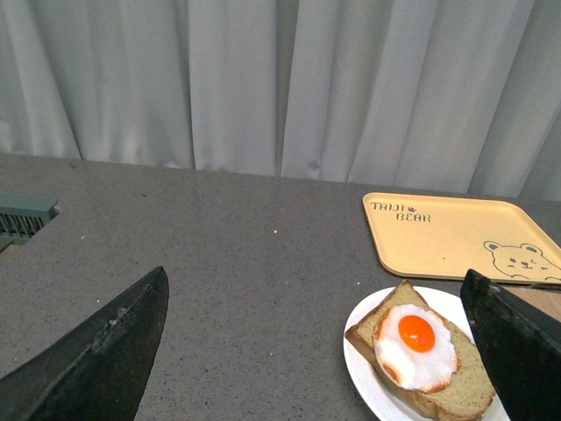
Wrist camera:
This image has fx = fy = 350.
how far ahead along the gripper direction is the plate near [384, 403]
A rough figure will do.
11 centimeters
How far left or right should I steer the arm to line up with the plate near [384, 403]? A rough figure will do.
Right 9 centimeters
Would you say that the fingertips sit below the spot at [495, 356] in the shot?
No
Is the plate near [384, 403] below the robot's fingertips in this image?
Yes
